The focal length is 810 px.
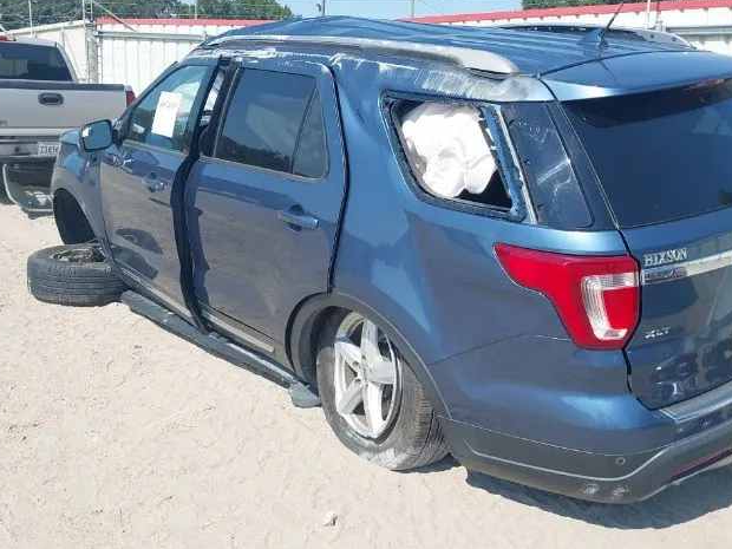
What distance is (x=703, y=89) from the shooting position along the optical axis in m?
2.98

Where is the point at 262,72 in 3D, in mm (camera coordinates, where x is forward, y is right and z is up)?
(3892, -496, 971)

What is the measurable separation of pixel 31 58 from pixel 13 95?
1.95 metres

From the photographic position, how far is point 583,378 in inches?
103

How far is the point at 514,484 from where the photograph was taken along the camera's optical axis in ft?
11.4

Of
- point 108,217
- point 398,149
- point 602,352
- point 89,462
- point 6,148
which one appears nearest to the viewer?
point 602,352

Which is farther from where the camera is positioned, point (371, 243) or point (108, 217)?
point (108, 217)

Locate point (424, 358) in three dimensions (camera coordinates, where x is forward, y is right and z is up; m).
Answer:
(2.99, 0.22, -0.31)

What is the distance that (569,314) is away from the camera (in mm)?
2574

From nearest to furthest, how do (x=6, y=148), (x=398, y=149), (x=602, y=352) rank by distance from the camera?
(x=602, y=352), (x=398, y=149), (x=6, y=148)

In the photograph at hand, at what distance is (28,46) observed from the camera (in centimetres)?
1050

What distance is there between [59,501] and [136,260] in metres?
1.86

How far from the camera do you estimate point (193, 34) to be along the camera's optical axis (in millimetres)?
13632

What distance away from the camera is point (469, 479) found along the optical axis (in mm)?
3519

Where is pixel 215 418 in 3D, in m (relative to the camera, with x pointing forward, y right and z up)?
(4.09, -0.74, -0.71)

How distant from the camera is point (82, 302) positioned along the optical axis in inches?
225

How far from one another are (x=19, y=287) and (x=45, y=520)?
10.9 feet

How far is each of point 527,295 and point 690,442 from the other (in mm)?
740

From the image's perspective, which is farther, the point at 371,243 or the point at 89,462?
the point at 89,462

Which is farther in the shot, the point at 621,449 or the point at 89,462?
the point at 89,462

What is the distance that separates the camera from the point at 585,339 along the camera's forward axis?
101 inches

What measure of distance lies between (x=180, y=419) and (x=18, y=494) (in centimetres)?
82

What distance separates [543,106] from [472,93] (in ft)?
0.92
